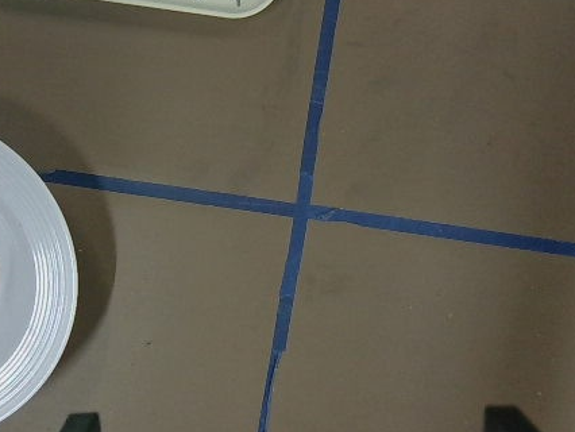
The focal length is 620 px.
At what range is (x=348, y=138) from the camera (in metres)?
0.441

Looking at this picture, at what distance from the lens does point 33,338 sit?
41.2 cm

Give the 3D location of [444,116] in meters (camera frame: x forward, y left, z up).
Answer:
(0.445, -0.110, 0.070)

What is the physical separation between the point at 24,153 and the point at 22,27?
0.281ft

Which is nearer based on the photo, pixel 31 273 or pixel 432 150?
pixel 31 273

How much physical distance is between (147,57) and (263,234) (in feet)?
0.483

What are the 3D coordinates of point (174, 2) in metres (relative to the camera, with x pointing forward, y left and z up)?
(0.416, 0.077, 0.146)

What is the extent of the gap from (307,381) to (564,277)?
0.661 ft

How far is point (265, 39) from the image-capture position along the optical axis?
42.6cm

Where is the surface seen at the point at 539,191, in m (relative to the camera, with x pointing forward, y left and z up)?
(0.458, -0.179, 0.018)

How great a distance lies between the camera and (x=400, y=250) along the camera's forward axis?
0.454m

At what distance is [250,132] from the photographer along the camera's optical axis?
43.4 centimetres

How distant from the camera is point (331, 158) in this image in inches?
17.38

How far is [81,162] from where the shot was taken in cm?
42.6

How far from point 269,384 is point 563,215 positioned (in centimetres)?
24.4

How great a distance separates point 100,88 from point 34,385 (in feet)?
0.674

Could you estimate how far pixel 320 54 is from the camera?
1.415ft

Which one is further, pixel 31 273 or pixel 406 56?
pixel 406 56

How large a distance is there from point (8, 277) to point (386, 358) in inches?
10.78

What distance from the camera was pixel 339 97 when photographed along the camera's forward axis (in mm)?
436

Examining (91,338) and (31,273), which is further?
(91,338)
